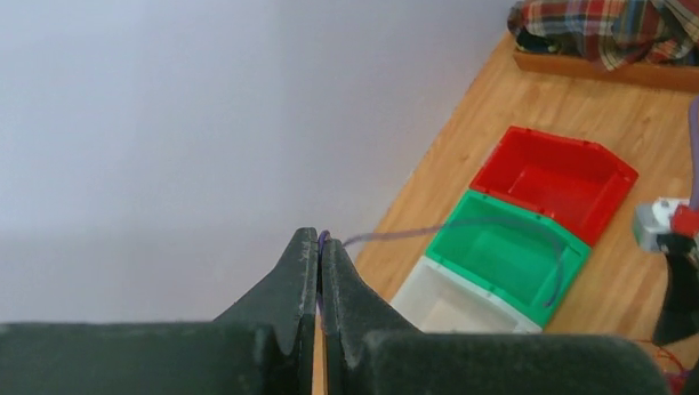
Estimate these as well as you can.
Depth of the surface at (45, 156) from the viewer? 562mm
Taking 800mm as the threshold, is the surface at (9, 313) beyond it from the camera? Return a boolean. false
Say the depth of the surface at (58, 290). 615mm
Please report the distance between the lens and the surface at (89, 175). 599mm
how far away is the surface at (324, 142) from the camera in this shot 807mm
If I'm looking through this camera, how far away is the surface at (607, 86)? 794mm
